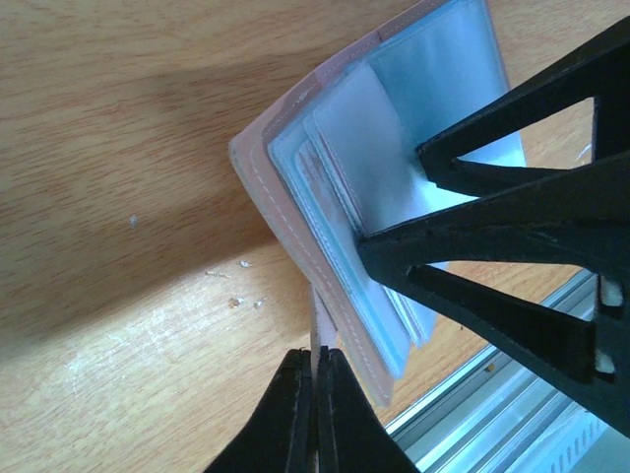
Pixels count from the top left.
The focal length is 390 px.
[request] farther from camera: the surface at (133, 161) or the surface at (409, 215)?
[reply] The surface at (409, 215) is more distant.
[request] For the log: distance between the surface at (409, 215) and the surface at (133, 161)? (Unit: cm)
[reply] About 9.7 centimetres.
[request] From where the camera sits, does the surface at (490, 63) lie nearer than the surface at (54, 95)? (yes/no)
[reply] no
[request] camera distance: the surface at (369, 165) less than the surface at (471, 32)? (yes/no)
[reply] yes
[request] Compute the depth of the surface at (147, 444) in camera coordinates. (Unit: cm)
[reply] About 13.4 centimetres from the camera.
